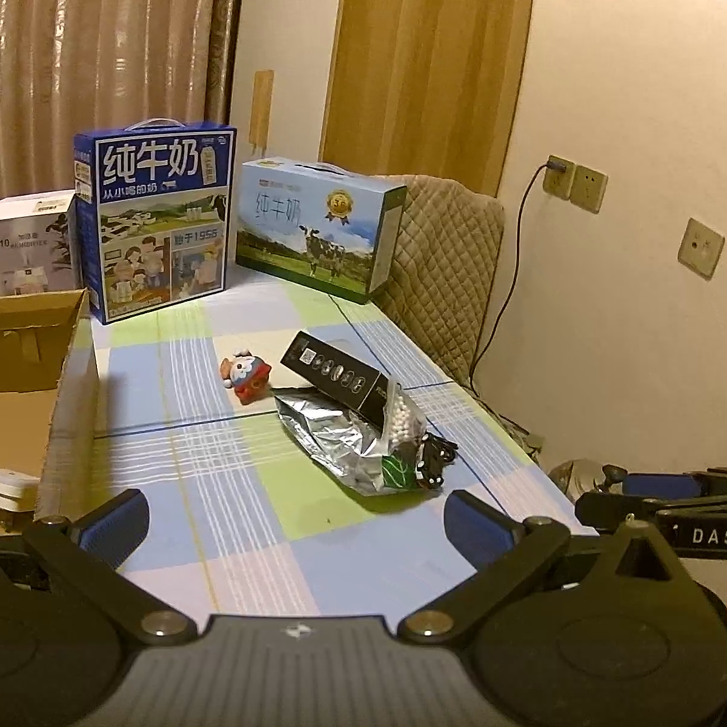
<question>How wide do my fingers need to spread to hold the black slim box @ column 340, row 379?</question>
<answer>about 4.8 centimeters</answer>
<question>What's the distance between the silver foil bag @ column 340, row 440 and the open cardboard box @ column 62, row 388?</question>
<answer>about 26.4 centimeters</answer>
<question>At what distance from the camera does the black slim box @ column 340, row 379 appear?</question>
<answer>about 45.7 centimeters</answer>
<question>quick check: the white carton @ column 28, row 243 or the silver foil bag @ column 340, row 440 closer to cam?</question>
<answer>the silver foil bag</answer>
